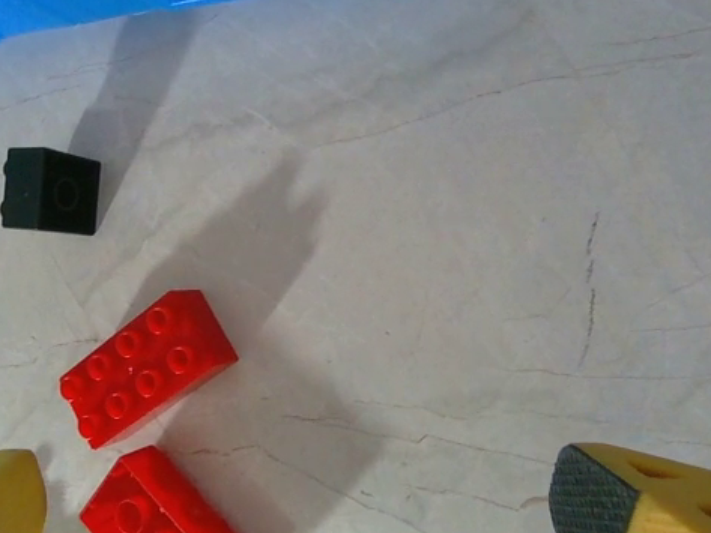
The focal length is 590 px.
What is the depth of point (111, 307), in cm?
24.4
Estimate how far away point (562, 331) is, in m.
0.177
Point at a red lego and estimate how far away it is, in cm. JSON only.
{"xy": [173, 346], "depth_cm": 20.6}
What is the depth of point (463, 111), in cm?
19.1
